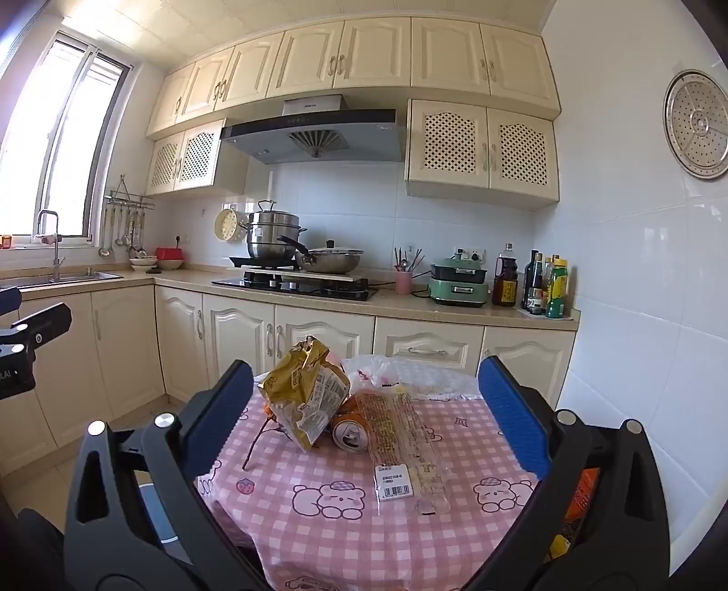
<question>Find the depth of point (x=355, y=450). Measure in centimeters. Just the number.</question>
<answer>33.7</answer>
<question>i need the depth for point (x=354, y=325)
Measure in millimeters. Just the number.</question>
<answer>1038</answer>
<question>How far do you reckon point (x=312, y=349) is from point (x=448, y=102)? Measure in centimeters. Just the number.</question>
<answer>133.1</answer>
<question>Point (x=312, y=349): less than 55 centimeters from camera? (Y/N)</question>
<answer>Y</answer>
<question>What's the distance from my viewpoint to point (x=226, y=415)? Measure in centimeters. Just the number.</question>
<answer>8.1</answer>
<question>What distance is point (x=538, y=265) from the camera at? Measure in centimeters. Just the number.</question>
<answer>105.7</answer>
